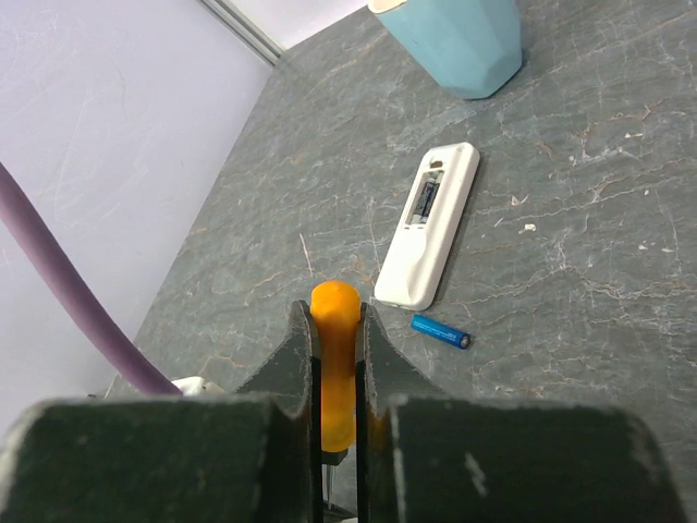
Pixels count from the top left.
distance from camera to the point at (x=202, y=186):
801 mm
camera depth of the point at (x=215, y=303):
535 mm
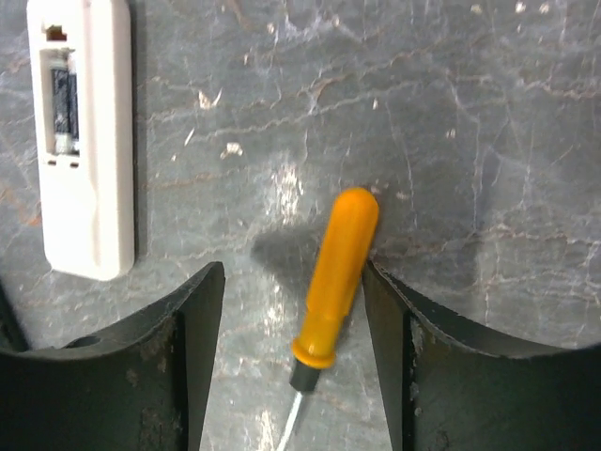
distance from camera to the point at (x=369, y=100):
142 mm
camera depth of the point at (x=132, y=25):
167 mm
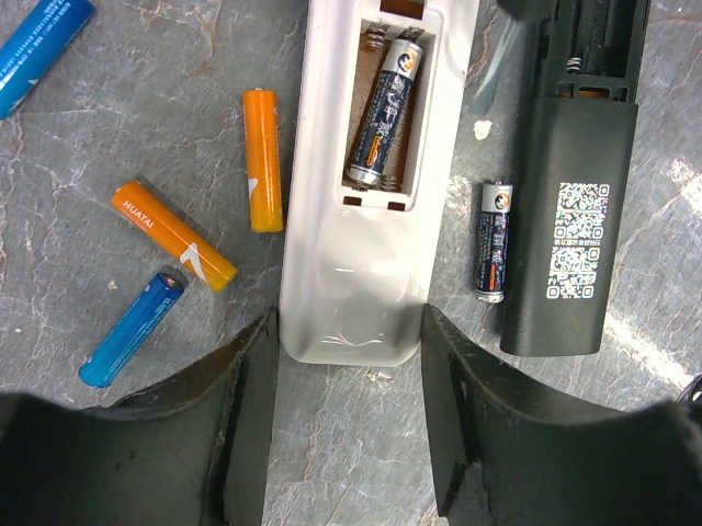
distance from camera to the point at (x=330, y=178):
127 mm
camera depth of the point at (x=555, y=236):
146 mm
